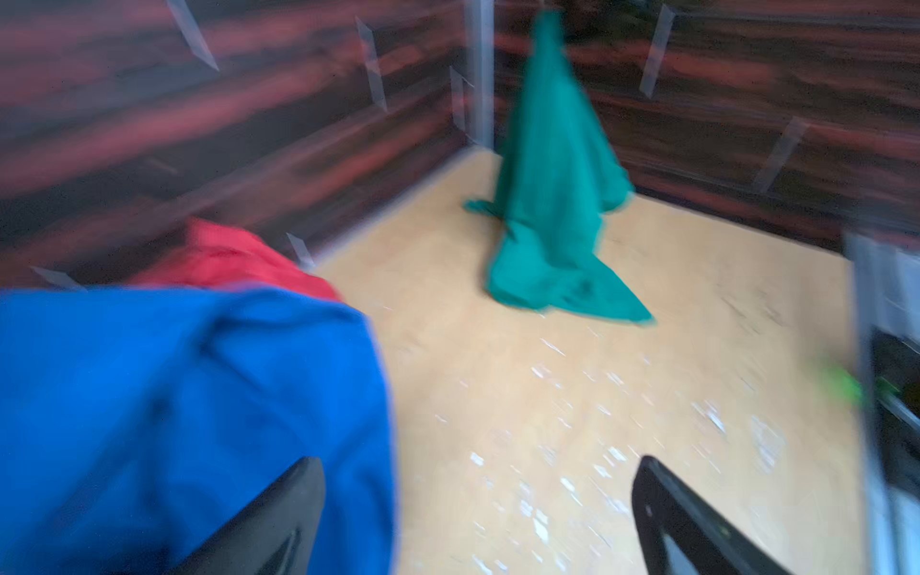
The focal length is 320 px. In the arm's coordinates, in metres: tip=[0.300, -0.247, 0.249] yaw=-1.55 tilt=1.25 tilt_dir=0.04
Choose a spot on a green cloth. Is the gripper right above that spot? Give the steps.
Green cloth: at (563, 180)
Where the gripper would land: below the picture
Error right in the picture ≈ 0.134 m
Error up in the picture ≈ 0.379 m
Picture right, in the arm's axes = (cos(yaw), sin(yaw)) = (cos(-1.55), sin(-1.55)) = (0.021, -1.000)
Picture up, in the arm's axes = (-sin(yaw), cos(yaw)) = (1.000, 0.021)
Move = error right × picture right + error up × picture up = 0.134 × (0.021, -1.000) + 0.379 × (1.000, 0.021) = (0.382, -0.126) m
Goal = tip + move = (0.300, -0.247) + (0.382, -0.126) = (0.682, -0.373) m
Length of the move = √(0.382² + (-0.126)²) = 0.402 m
Lined up (within 0.02 m)? 0.402 ≥ 0.02, so no
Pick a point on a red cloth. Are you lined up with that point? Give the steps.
Red cloth: at (225, 256)
Where the gripper would land: below the picture
Error right in the picture ≈ -0.239 m
Error up in the picture ≈ 0.218 m
Picture right, in the arm's axes = (cos(yaw), sin(yaw)) = (cos(-1.55), sin(-1.55)) = (0.021, -1.000)
Picture up, in the arm's axes = (-sin(yaw), cos(yaw)) = (1.000, 0.021)
Move = error right × picture right + error up × picture up = -0.239 × (0.021, -1.000) + 0.218 × (1.000, 0.021) = (0.213, 0.244) m
Goal = tip + move = (0.300, -0.247) + (0.213, 0.244) = (0.513, -0.003) m
Length of the move = √(0.213² + 0.244²) = 0.324 m
Lined up (within 0.02 m)? 0.324 ≥ 0.02, so no
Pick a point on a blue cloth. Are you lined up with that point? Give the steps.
Blue cloth: at (129, 482)
Where the gripper would land: below the picture
Error right in the picture ≈ -0.223 m
Error up in the picture ≈ 0.037 m
Picture right, in the arm's axes = (cos(yaw), sin(yaw)) = (cos(-1.55), sin(-1.55)) = (0.021, -1.000)
Picture up, in the arm's axes = (-sin(yaw), cos(yaw)) = (1.000, 0.021)
Move = error right × picture right + error up × picture up = -0.223 × (0.021, -1.000) + 0.037 × (1.000, 0.021) = (0.032, 0.224) m
Goal = tip + move = (0.300, -0.247) + (0.032, 0.224) = (0.332, -0.023) m
Length of the move = √(0.032² + 0.224²) = 0.226 m
Lined up (within 0.02 m)? 0.226 ≥ 0.02, so no
